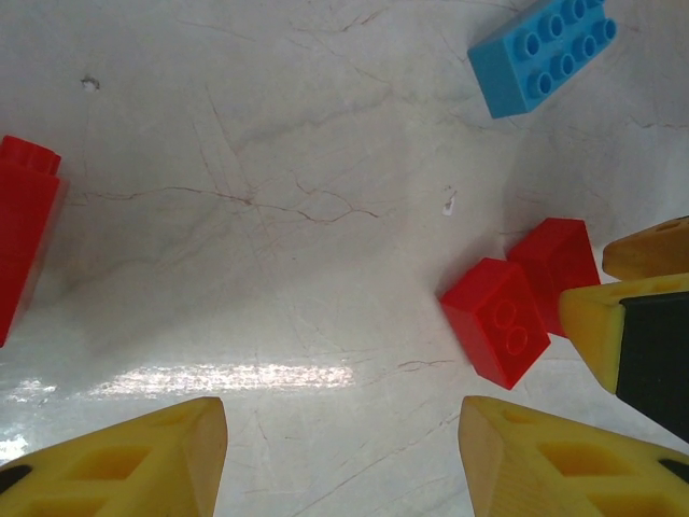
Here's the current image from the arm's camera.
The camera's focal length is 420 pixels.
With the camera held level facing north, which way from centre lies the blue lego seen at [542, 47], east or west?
east
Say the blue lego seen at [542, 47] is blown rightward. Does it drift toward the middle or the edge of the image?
the edge
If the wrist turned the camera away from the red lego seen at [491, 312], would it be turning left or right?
left
